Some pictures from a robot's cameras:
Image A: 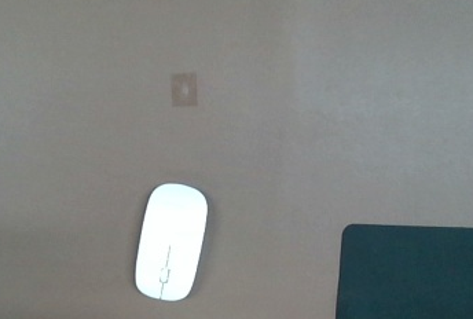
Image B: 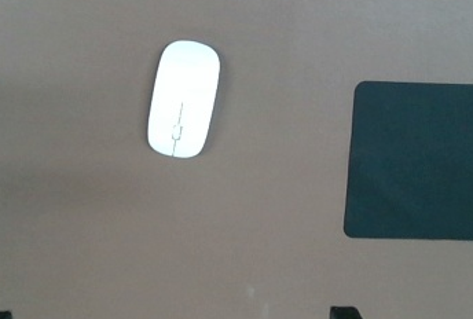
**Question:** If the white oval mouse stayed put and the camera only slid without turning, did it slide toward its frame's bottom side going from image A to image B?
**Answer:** Yes

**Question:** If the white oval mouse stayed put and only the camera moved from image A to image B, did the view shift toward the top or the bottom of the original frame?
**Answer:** The bottom

